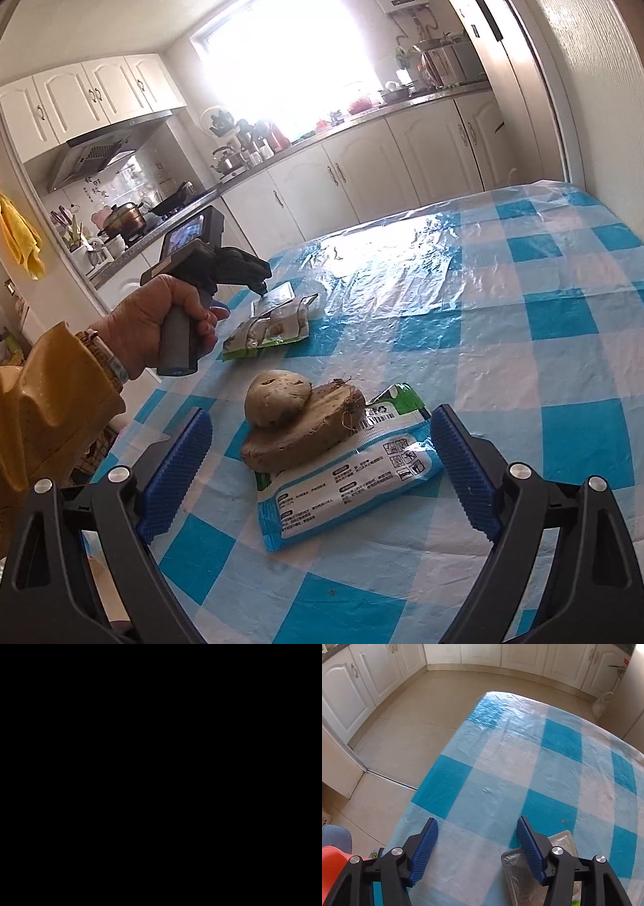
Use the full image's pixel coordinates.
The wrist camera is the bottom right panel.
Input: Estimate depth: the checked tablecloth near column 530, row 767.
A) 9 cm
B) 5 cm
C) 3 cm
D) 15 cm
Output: D
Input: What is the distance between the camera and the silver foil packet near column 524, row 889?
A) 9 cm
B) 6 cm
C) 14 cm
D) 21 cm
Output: A
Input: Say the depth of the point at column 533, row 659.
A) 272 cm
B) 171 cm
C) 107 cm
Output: C
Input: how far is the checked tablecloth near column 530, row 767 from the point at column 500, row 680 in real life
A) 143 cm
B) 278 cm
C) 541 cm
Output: A
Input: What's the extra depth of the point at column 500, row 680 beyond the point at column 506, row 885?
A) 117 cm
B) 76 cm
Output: A
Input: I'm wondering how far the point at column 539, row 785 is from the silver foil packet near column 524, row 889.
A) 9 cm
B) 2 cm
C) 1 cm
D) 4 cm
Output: A
